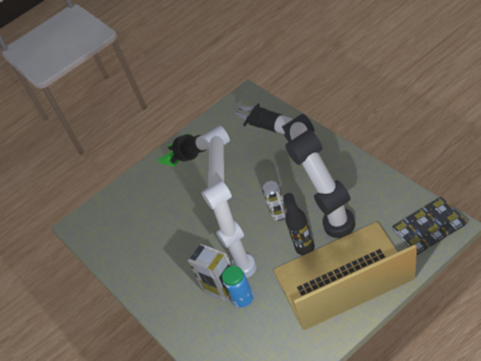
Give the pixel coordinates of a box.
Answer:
(210, 271)

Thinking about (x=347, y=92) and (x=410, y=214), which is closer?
(x=410, y=214)

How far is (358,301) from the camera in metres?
2.301

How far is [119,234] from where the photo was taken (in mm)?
2734

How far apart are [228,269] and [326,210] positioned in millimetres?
326

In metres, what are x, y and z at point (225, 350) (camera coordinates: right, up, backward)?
(-0.040, -0.467, -2.338)

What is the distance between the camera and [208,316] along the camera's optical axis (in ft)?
7.970

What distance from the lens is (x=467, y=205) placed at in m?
3.265

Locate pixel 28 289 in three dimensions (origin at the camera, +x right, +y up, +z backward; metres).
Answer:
(-0.891, -0.456, -3.559)

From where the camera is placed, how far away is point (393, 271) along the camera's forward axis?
7.281 feet

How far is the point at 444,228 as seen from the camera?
240.5 centimetres

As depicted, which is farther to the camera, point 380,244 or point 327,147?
point 327,147

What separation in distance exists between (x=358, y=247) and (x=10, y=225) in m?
1.974

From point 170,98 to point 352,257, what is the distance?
6.428 ft

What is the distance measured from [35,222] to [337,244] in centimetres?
180.8

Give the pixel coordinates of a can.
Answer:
(274, 200)

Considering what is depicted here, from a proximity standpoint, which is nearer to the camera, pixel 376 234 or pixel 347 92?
pixel 376 234

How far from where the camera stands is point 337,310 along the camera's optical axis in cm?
229.3

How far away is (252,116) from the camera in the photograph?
9.000ft
